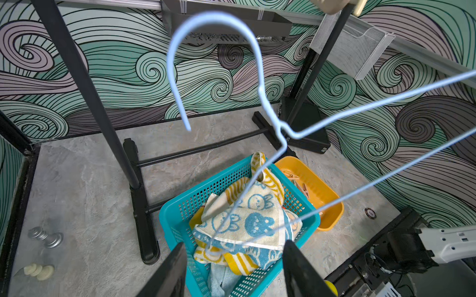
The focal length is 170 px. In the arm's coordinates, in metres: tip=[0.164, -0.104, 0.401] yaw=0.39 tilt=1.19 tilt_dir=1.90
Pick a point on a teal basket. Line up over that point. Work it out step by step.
Teal basket: at (179, 209)
Going straight down, the gripper lands at: (207, 291)
Offset right in the image ≈ -0.091 m
Offset up in the image ≈ 0.152 m
Image right, in the arm's axes = (cos(yaw), sin(yaw)) = (cos(0.39), sin(0.39)) = (0.925, 0.380)
Image up, in the arm's axes = (-sin(yaw), cos(yaw)) = (-0.380, 0.925)
Move = offset right * image right + offset up * image up = -0.091 * (0.925, 0.380) + 0.152 * (-0.380, 0.925) = (-0.142, 0.106) m
New position = tip + move = (0.164, -0.104) + (-0.142, 0.106) = (0.022, 0.002) m
Distance to move = sqrt((-0.142)^2 + 0.106^2) = 0.177 m
Lined up before moving (within 0.02 m)? 0.177 >= 0.02, so no
